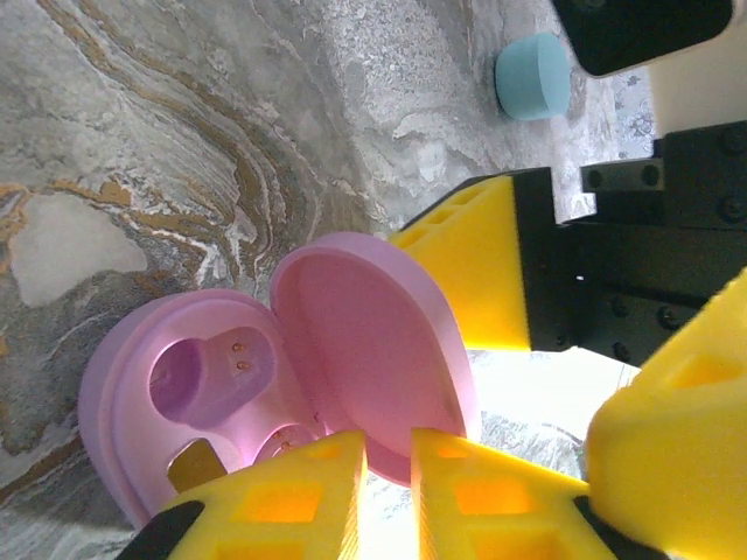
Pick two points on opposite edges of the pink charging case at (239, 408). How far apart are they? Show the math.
Real size ≈ 6.4 cm
Endpoints: (94, 463), (456, 326)
Size in pixels = sqrt((456 - 94)^2 + (463 - 326)^2) = 387 px
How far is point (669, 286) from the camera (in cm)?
12.4
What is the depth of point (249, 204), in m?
0.110
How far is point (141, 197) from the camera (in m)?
0.090
